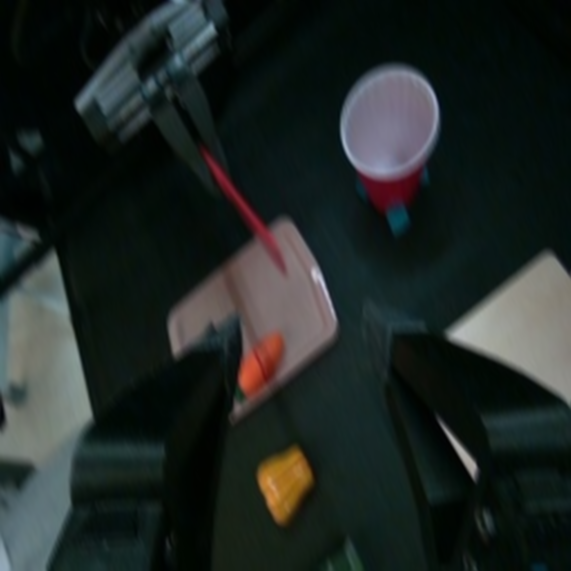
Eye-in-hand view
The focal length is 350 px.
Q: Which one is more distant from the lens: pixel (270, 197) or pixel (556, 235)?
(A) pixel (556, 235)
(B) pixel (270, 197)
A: B
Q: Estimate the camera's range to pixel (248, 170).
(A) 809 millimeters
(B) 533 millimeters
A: B
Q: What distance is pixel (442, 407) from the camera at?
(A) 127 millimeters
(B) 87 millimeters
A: B
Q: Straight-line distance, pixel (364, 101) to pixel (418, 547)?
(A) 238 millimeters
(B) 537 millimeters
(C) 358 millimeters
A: C
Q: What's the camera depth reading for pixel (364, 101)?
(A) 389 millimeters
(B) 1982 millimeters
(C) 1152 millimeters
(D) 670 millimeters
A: A
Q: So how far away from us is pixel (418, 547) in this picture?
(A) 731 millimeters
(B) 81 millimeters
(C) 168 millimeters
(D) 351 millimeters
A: D
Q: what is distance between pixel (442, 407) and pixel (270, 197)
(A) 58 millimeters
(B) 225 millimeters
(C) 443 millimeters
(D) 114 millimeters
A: C
